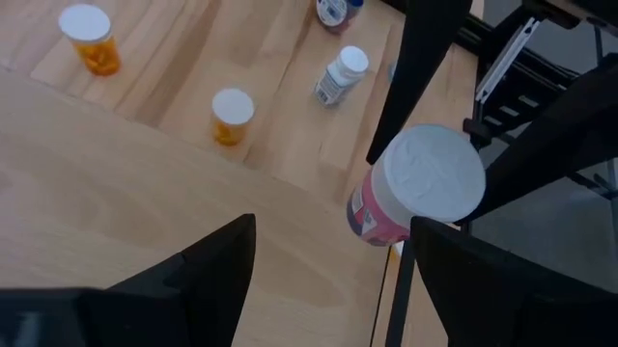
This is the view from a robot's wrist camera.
1. Estimate the true distance between the white bottle near (346,70) and the orange medicine bottle near (84,22). A rough figure will do.
Best guess: 290 millimetres.
2. Check the length of the white bottle near (346,70). A rough figure will do.
It's about 91 millimetres long.
3. Does the white bottle near (346,70) have a width larger than 20 millimetres? Yes or no?
Yes
